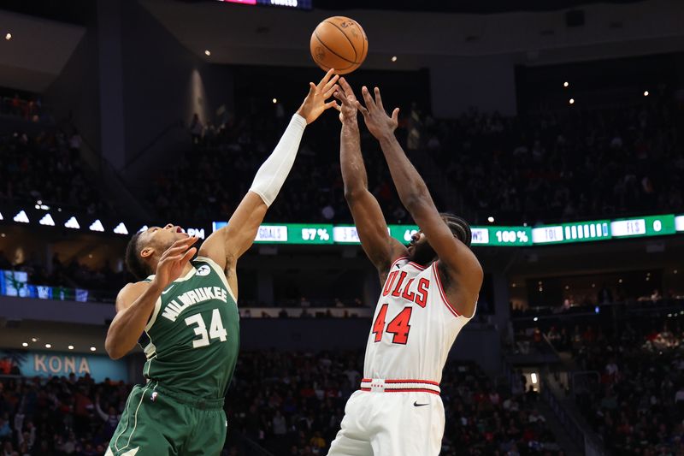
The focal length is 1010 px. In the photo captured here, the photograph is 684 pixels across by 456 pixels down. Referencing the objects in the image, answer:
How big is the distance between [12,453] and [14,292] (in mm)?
6857

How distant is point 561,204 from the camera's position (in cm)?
3231

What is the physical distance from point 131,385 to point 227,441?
18.7ft

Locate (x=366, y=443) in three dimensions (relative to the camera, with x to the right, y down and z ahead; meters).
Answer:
(0.14, 1.25, 5.83)

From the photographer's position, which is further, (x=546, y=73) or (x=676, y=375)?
(x=546, y=73)

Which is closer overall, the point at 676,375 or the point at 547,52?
the point at 676,375

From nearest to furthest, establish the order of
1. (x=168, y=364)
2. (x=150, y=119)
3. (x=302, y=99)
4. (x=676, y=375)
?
(x=168, y=364) → (x=676, y=375) → (x=150, y=119) → (x=302, y=99)

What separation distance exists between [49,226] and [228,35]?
1166 cm

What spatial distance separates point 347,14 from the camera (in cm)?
3494

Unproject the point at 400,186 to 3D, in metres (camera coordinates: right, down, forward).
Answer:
(0.35, -0.25, 6.04)

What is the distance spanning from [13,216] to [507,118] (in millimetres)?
18453

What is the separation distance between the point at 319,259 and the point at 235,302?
1086 inches

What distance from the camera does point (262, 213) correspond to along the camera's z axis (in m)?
6.27

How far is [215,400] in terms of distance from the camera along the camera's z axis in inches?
218

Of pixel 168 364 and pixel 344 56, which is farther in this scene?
pixel 344 56

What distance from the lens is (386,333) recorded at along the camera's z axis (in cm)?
598

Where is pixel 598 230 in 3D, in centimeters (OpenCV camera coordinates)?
(800, 8, 3148)

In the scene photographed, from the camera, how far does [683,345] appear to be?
29.0 m

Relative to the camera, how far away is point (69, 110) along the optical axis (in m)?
32.1

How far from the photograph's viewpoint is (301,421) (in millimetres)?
23078

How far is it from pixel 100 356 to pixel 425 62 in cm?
1680

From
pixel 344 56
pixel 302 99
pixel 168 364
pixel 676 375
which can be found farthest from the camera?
pixel 302 99

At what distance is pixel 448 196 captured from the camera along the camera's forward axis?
109 feet
